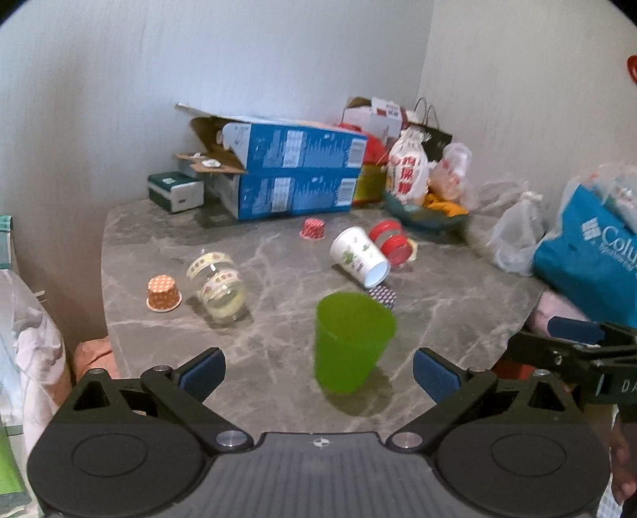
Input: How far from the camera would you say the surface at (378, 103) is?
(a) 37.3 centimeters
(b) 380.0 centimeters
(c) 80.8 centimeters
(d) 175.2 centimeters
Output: c
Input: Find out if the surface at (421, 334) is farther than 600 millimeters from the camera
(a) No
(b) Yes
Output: a
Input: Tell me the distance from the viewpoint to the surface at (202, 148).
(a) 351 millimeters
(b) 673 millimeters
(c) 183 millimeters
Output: b
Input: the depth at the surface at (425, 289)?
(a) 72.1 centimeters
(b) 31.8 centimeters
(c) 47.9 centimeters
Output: c
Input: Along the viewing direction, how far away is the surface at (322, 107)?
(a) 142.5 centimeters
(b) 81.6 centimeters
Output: b
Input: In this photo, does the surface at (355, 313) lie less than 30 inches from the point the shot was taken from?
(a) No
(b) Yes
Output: b
